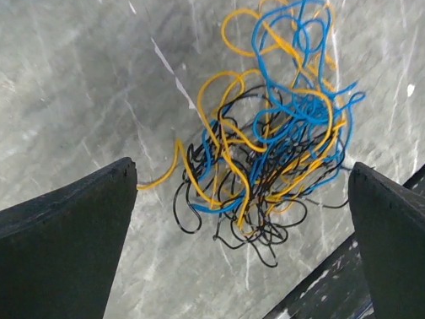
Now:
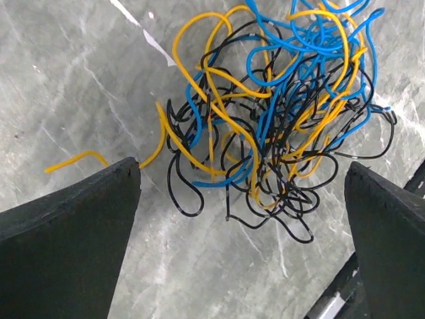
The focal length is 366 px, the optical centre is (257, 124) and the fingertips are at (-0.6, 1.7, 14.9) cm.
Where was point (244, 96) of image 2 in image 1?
[245, 143]
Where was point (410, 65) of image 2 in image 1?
[377, 134]
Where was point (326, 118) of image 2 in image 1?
[305, 171]
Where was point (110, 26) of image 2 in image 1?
[151, 71]
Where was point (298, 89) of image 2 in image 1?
[286, 144]
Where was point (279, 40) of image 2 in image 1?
[280, 104]
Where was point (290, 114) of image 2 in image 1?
[278, 162]
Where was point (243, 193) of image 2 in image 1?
[229, 220]
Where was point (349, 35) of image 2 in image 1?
[335, 111]
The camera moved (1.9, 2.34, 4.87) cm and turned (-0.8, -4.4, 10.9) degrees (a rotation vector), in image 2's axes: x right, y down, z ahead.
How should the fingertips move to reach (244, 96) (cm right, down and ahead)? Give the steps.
Same point in image 1: (245, 143)
Lens distortion: small
Corrected for the turn = (245, 143) rotated by (0.8, 4.4, -10.9) degrees = (276, 137)
Parallax in y = 137 - 96 = 41 px
Pixels from centre = 137 - 124 = 13 px
Depth = (focal length * move down - pixels from centre * move ahead) / parallax = (366 * 2.34 - 13 * 4.87) / 41 = (856.44 - 63.31) / 41 = 793.13 / 41 = 19.3 cm
Right of the camera = (x - centre x) * depth / focal length = (244 - 257) * 19.3 / 366 = -0.7 cm
Down from the camera = (y - centre y) * depth / focal length = (96 - 124) * 19.3 / 366 = -1.5 cm
Offset = (right, down, depth) - fingertips = (-0.7, -1.5, 19.3) - (-0.6, 1.7, 14.9) = (-0.1, -3.2, 4.4) cm
Between the fingers? no
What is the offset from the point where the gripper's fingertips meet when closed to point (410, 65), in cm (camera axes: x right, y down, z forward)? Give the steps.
Same point in image 1: (377, 134)
Lens distortion: small
Corrected for the turn = (377, 134) rotated by (0.8, 4.4, -10.9) degrees = (408, 103)
Parallax in y = 103 - 65 = 38 px
Pixels from centre = 103 - 124 = -21 px
Depth = (focal length * move down - pixels from centre * move ahead) / parallax = (366 * 2.34 - (-21) * 4.87) / 38 = (856.44 - (-102.27)) / 38 = 958.71 / 38 = 25.2 cm
Right of the camera = (x - centre x) * depth / focal length = (410 - 257) * 25.2 / 366 = 10.5 cm
Down from the camera = (y - centre y) * depth / focal length = (65 - 124) * 25.2 / 366 = -4.1 cm
Offset = (right, down, depth) - fingertips = (10.5, -4.1, 25.2) - (-0.6, 1.7, 14.9) = (11.1, -5.8, 10.3) cm
Between the fingers? no
